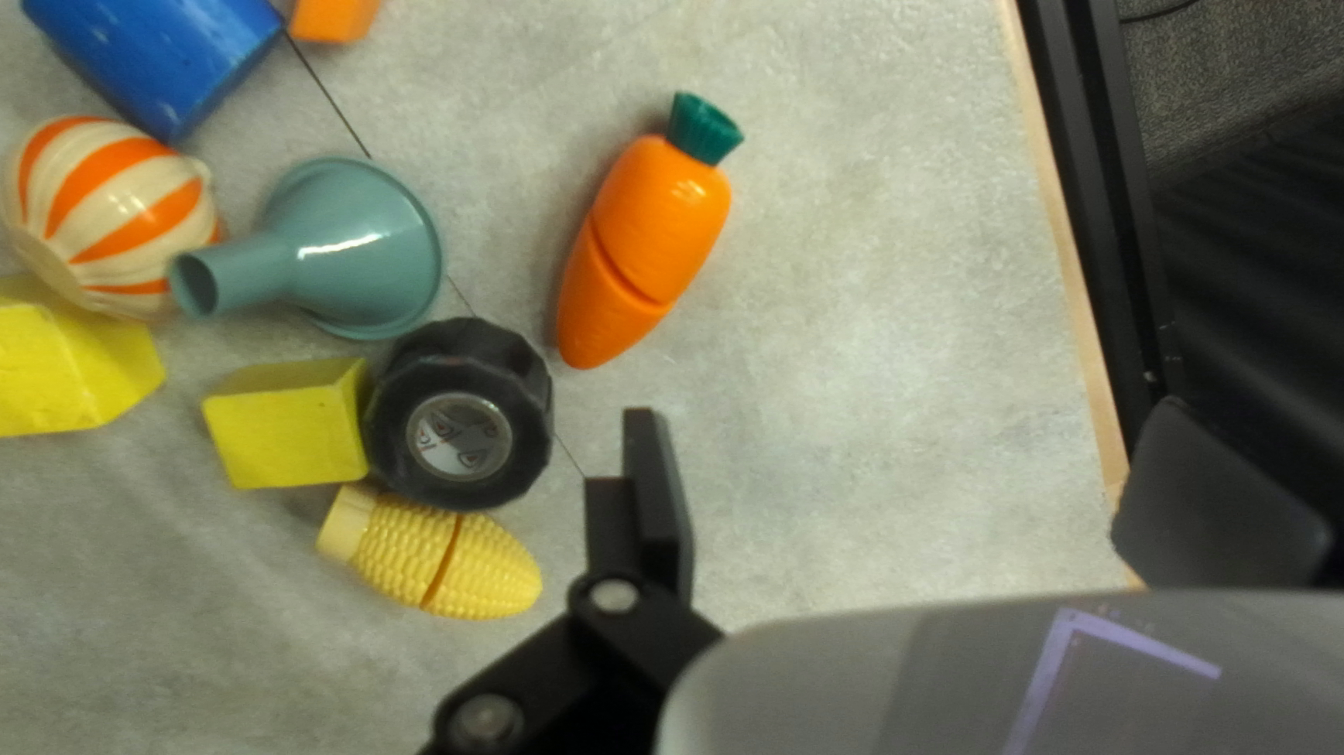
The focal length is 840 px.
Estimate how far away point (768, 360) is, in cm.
27.0
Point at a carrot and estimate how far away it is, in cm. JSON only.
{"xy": [646, 240], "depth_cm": 21.5}
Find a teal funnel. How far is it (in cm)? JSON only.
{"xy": [339, 249], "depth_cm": 21.9}
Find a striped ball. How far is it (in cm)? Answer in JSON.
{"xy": [107, 216], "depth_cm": 19.2}
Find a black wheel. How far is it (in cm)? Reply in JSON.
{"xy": [460, 416], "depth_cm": 24.5}
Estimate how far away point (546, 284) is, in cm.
25.4
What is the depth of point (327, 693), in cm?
34.5
